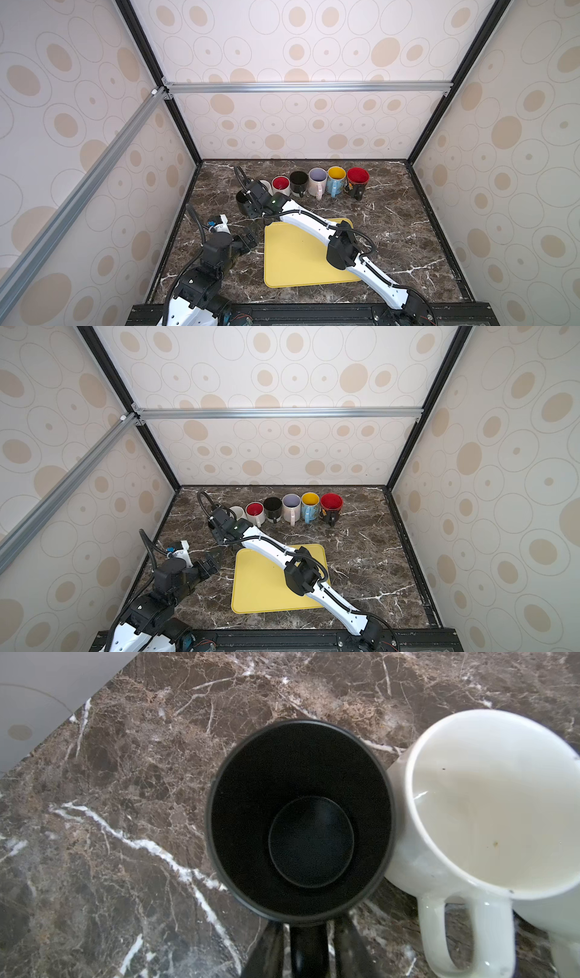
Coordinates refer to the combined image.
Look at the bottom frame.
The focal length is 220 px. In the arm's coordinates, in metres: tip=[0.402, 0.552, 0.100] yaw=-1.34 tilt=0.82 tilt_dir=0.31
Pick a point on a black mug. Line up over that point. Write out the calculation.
Black mug: pixel (301, 815)
Where the gripper would land: (307, 924)
Offset right in the image: about -0.006 m
Offset up in the image: about 0.056 m
Image right, in the arm's axes = (cos(yaw), sin(yaw)) = (cos(-1.34), sin(-1.34)) = (0.229, -0.973)
Image up, in the arm's axes = (-sin(yaw), cos(yaw)) = (0.973, 0.229)
Move = offset right * image right + offset up * image up = -0.006 * (0.229, -0.973) + 0.056 * (0.973, 0.229) = (0.053, 0.019) m
Goal = tip + move = (0.402, 0.552) + (0.053, 0.019) = (0.455, 0.571) m
Distance to move = sqrt(0.053^2 + 0.019^2) = 0.056 m
Lined up to begin with (within 0.02 m)? 0.056 >= 0.02, so no
